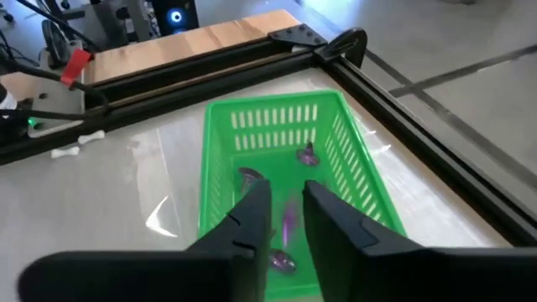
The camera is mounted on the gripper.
Prompt: Forward gap along the tool axis between gripper tips and the green basket @ <251, 133> in centimeters?
Response: 13.5

Prompt: Is the arm lined up on the green basket @ <251, 133>, give or take 4cm?
Response: yes

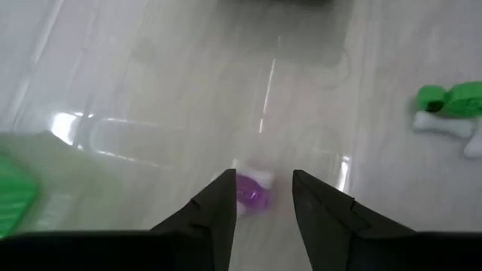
Prompt: Forward gap along the tool axis between gripper tips and the small purple trinket @ <255, 195> in centimeters?
Response: 1.5

Prompt: Is the arm lined up on the green trinket @ <451, 99>, give or take 5cm?
Response: no

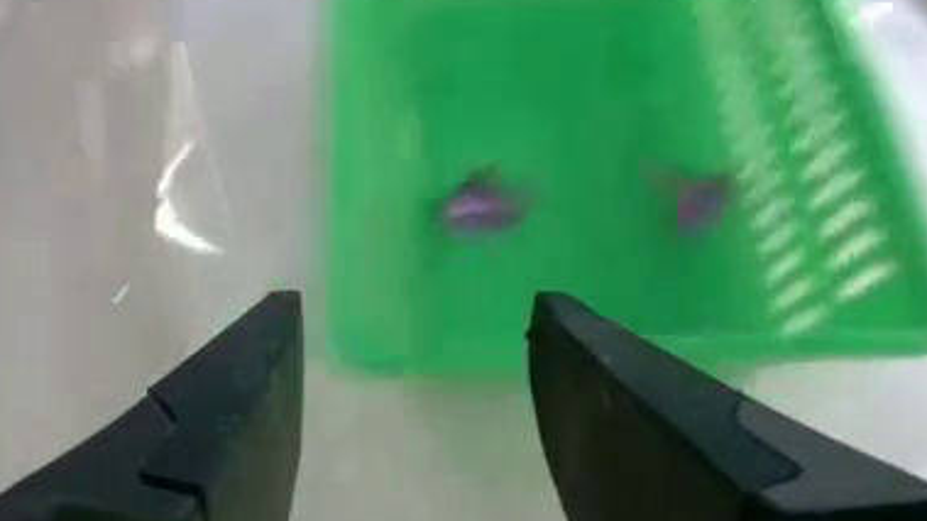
Prompt: Forward gap along the tool axis between gripper tips and the green basket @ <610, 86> in centimeters?
Response: 13.3

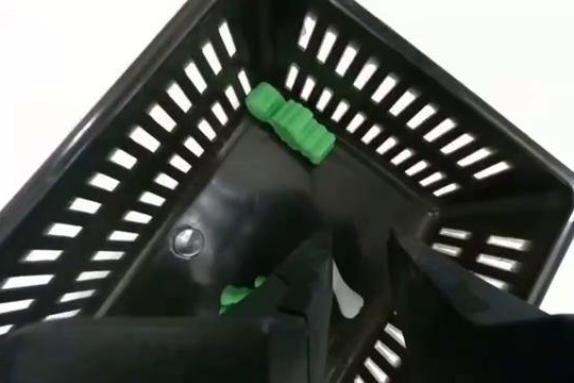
Prompt: Forward gap along the tool axis between gripper tips and the ribbed green trinket in centimeters?
Response: 2.5

